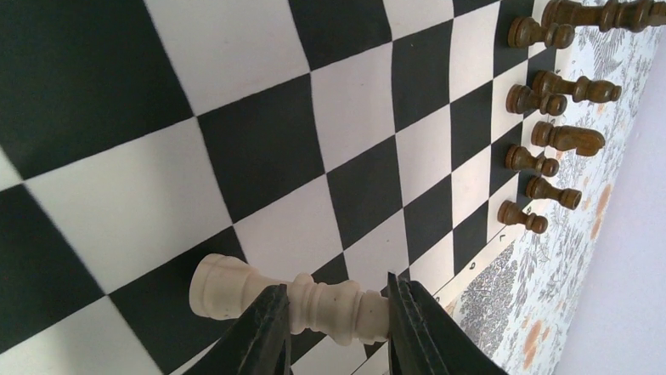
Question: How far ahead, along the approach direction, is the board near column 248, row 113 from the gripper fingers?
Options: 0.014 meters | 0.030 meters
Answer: 0.030 meters

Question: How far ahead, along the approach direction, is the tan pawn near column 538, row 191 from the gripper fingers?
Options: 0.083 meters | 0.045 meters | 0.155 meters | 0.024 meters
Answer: 0.155 meters

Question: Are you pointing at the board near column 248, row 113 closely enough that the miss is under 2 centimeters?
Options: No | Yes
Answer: No

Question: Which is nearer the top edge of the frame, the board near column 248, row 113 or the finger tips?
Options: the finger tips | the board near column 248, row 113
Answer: the board near column 248, row 113

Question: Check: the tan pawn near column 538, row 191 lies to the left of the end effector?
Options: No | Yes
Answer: No

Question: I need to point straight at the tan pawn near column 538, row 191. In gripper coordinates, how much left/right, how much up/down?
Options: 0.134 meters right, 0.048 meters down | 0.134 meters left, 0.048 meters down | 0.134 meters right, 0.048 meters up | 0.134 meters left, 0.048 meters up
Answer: 0.134 meters right, 0.048 meters down

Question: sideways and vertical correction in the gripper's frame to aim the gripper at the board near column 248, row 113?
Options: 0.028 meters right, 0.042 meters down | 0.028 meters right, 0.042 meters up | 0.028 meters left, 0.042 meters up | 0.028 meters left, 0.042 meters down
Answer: 0.028 meters left, 0.042 meters up

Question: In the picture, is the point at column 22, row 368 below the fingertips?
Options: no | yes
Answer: yes

